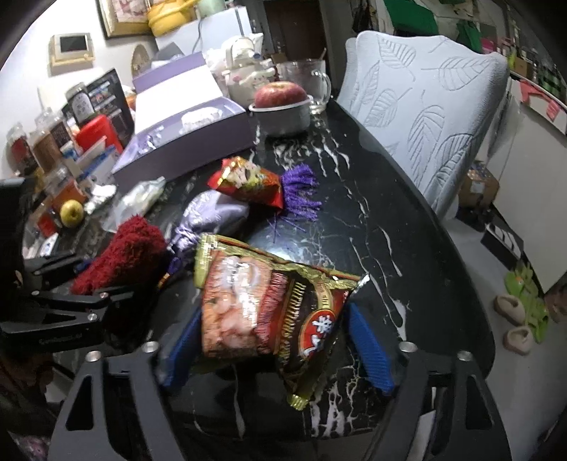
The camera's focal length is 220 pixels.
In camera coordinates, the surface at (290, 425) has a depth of 9.1 cm.
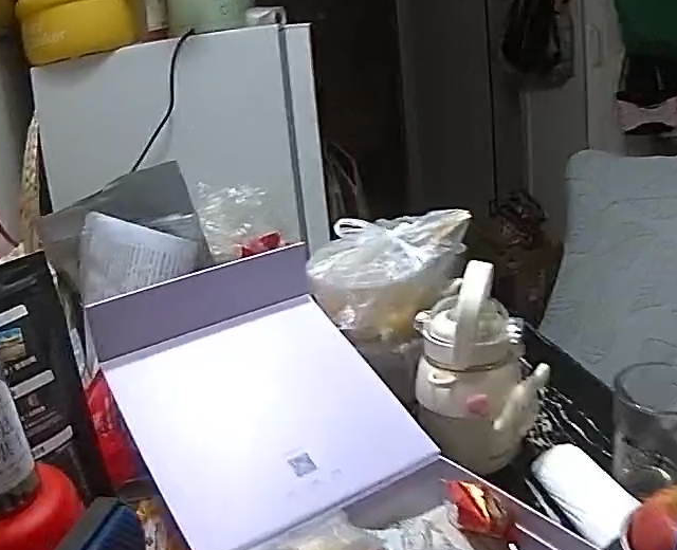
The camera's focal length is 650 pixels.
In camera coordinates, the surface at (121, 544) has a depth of 10.0 cm.
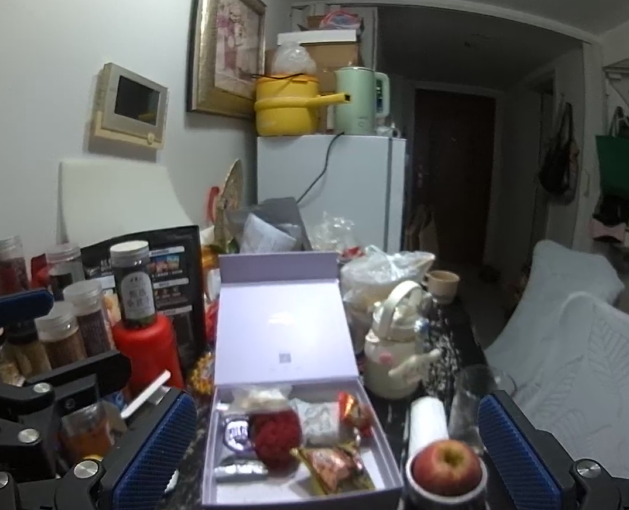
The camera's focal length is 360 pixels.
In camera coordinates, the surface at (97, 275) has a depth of 53.4 cm.
